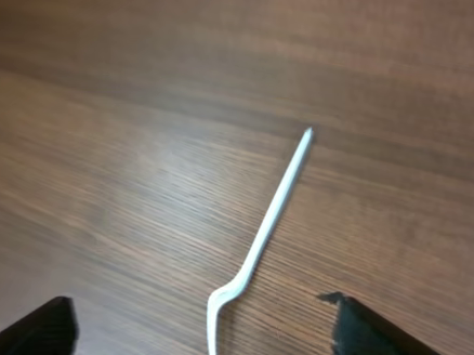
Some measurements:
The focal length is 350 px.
In 3D, how far are the fingertips from the white plastic fork seen at (229,291)?
Answer: approx 144 millimetres
